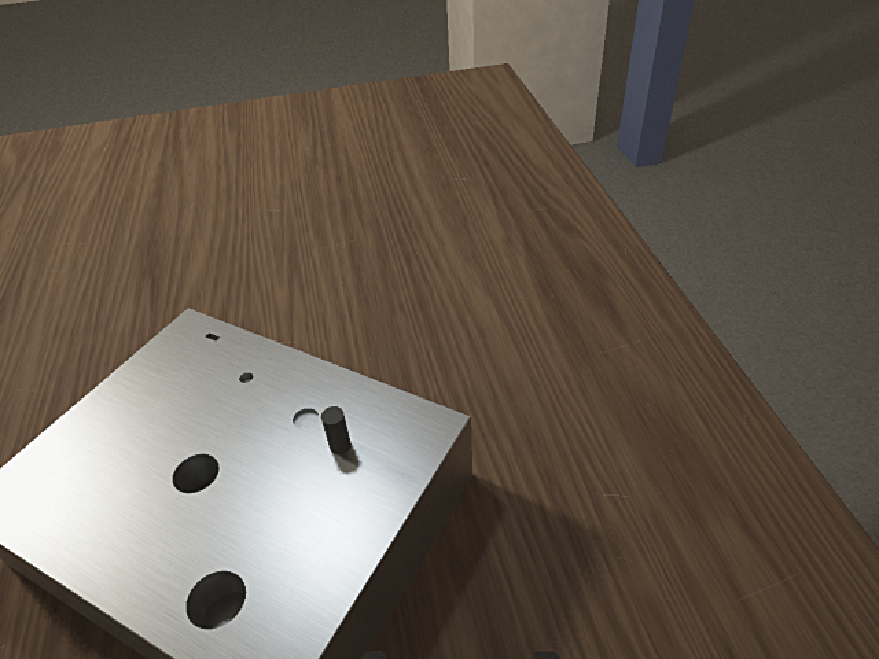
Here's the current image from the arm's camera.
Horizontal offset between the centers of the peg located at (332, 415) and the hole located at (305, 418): 3 cm
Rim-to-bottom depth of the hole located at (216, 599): 2 cm
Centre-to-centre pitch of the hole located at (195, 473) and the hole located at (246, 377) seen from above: 7 cm
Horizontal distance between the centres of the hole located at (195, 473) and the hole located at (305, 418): 6 cm
